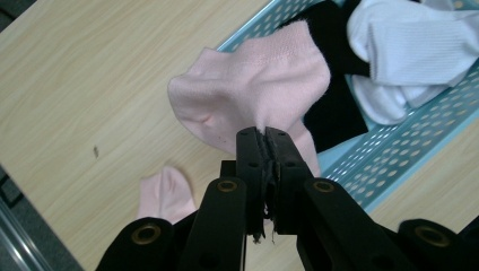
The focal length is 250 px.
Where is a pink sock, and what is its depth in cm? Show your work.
Pixel: (166, 203)
Edge pixels: (140, 191), (191, 197)
Size in pixels = √((191 − 140)² + (197 − 191)²) = 51 px
Real size ≈ 6.7 cm
Distance = focal length × real size ÷ size in pixels = 250 × 6.7 ÷ 51 = 32.8 cm
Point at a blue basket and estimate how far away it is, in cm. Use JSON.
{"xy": [373, 162], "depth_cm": 28.7}
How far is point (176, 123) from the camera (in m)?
0.323
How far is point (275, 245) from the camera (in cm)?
31.0
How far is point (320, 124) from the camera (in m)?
0.301
